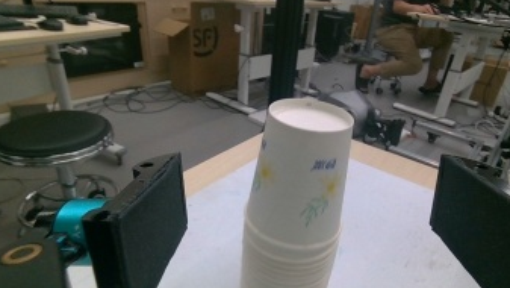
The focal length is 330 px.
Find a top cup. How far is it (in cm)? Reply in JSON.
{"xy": [294, 206], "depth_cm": 20.5}
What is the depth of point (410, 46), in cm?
271.7
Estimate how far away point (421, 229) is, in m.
0.417
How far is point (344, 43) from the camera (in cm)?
436.3
